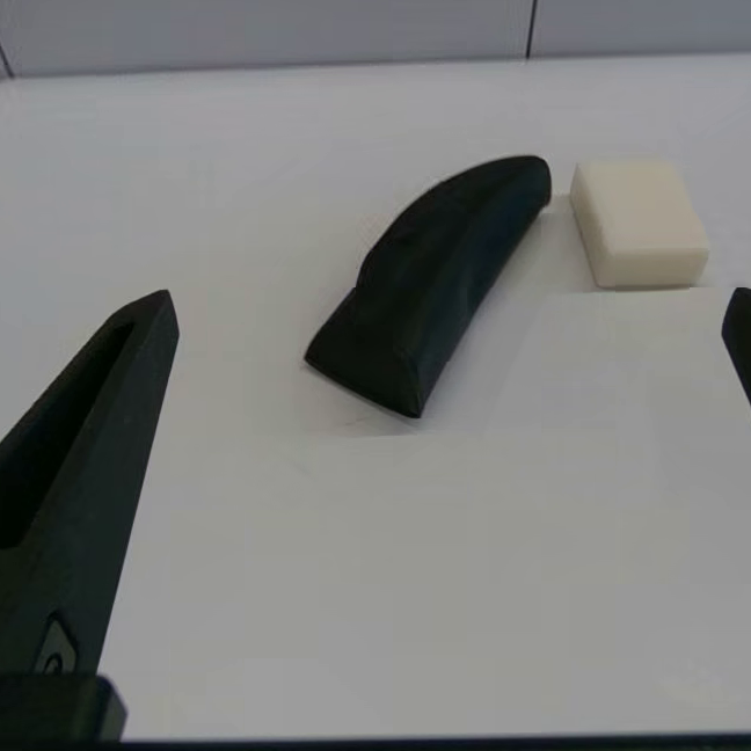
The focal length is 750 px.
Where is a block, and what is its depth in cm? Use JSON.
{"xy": [642, 231], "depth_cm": 40.8}
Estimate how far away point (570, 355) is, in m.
0.386
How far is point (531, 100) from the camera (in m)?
0.547
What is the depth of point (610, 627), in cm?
29.4
